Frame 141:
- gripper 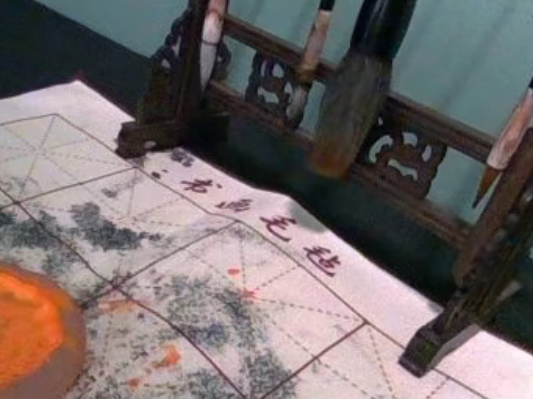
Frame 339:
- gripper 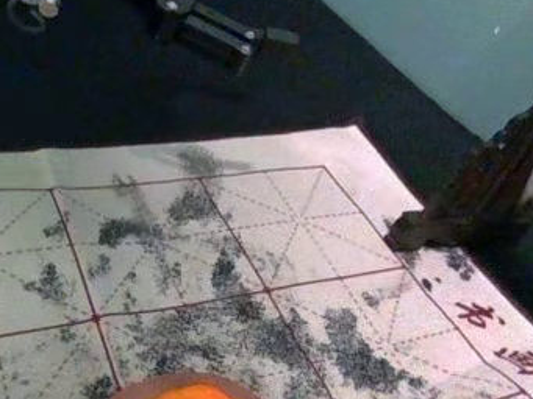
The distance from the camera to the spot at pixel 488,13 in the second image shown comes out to 536 millimetres.
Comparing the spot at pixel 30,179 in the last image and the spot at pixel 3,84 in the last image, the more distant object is the spot at pixel 3,84 in the last image.
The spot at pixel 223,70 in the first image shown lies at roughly 478 millimetres from the camera.
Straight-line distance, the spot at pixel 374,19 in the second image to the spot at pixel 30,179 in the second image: 407 millimetres.
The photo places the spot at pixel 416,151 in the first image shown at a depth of 351 millimetres.
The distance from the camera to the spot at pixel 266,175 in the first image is 463 millimetres.
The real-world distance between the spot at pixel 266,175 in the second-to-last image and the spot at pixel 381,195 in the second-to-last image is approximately 118 millimetres.
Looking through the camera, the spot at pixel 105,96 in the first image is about 528 millimetres away.
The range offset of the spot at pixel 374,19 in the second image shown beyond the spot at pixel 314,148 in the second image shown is 174 millimetres.
